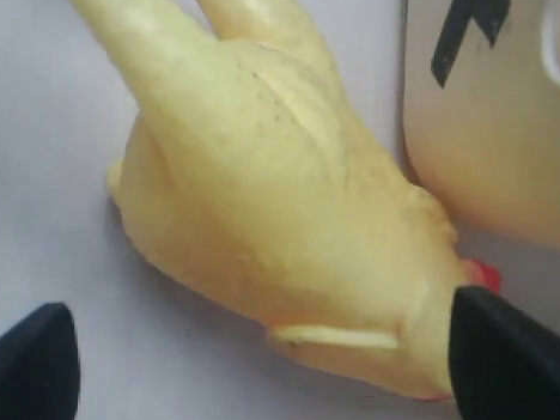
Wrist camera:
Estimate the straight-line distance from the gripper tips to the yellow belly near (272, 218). Looks like 3 centimeters.
